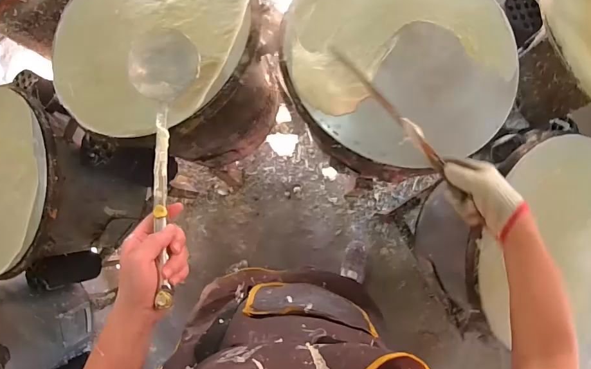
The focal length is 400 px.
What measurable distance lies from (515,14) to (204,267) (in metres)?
1.235

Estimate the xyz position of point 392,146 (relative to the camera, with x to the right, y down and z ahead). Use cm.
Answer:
(14.7, -5.7, 58.7)

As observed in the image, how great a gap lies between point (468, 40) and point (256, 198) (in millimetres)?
996

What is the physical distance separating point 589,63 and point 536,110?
36.6 centimetres

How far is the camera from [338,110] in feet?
1.891

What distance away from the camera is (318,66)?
0.568 meters

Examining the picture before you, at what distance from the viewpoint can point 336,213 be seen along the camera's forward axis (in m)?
1.394

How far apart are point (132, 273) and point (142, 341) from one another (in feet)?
0.256

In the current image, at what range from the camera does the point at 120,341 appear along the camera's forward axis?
0.360 m

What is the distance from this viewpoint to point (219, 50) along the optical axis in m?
0.605

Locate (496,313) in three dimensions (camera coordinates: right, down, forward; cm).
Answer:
(32.5, 20.9, 55.3)

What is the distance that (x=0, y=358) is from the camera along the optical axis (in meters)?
0.622

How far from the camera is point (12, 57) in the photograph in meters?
1.502

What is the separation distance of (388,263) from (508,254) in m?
0.959

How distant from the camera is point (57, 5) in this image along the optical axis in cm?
71.0

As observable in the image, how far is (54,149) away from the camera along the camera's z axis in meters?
0.643

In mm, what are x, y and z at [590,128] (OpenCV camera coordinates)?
(1452, -256, 1520)
